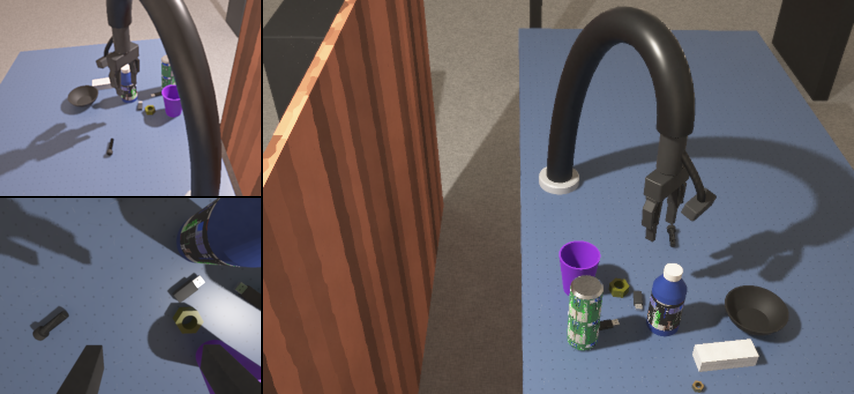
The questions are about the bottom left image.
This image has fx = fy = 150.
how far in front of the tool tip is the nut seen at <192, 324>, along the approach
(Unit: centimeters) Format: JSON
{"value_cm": 12}
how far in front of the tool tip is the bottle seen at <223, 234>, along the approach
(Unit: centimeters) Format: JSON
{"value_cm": 3}
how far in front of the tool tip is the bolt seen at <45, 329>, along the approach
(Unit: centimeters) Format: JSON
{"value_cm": 11}
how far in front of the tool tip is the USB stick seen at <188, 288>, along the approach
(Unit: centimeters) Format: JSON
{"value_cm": 12}
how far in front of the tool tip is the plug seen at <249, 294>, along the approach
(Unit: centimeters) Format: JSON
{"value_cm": 12}
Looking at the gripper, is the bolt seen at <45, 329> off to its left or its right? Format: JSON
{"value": "left"}
